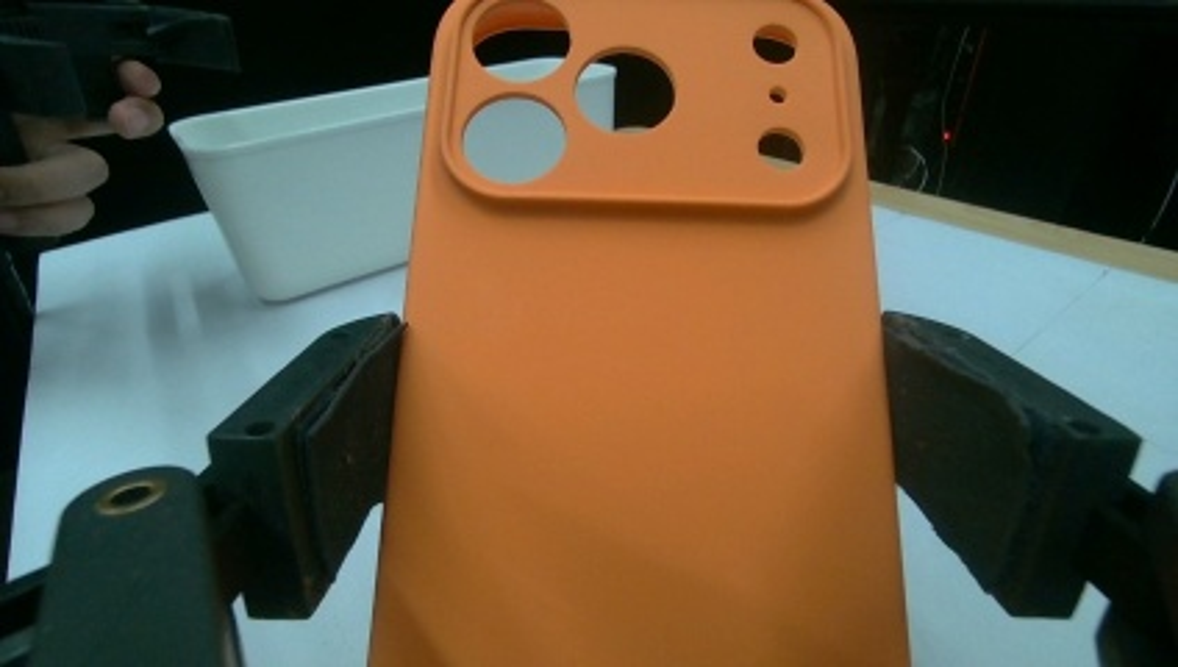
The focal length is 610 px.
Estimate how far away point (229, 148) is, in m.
0.303
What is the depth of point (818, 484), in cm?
7.9
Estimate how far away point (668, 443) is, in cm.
8.0
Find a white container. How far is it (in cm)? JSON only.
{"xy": [301, 162], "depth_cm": 32.3}
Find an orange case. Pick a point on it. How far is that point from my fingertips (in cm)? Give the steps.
Where the fingertips would meet: pixel (635, 368), depth ~ 11.2 cm
Orange case: pixel (640, 509), depth ~ 7.8 cm
Ahead = object depth - fingertip depth = 7.8 - 11.2 = -3.4 cm
Right of the fingertips ~ -0.2 cm
Down from the fingertips ~ 1.6 cm
Straight-line distance = sqrt(ahead**2 + right**2 + down**2) = sqrt((-3.4)**2 + (-0.2)**2 + 1.6**2) = 3.8 cm
